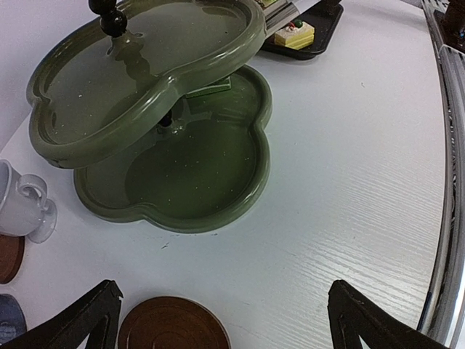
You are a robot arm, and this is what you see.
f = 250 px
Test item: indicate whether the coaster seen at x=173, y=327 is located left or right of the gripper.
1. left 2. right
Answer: 1
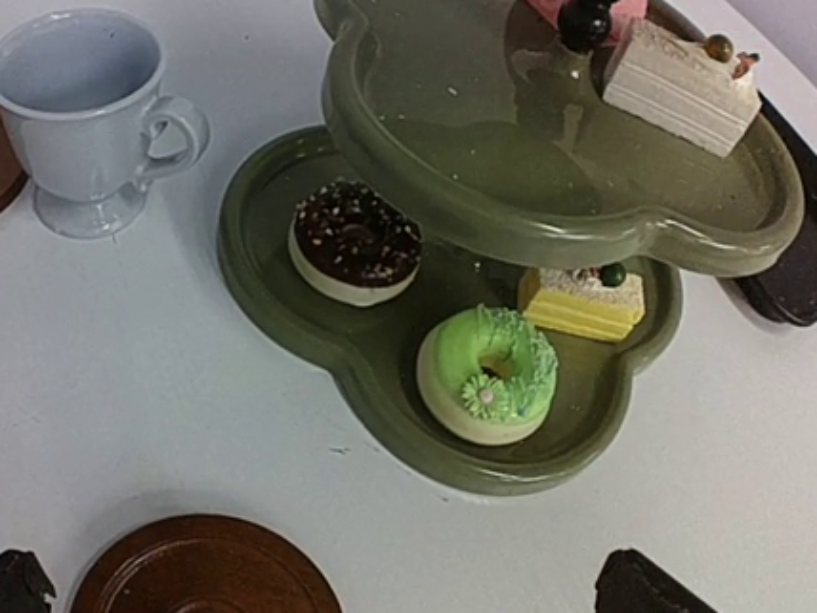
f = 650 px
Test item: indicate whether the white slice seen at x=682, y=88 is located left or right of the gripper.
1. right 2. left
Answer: 1
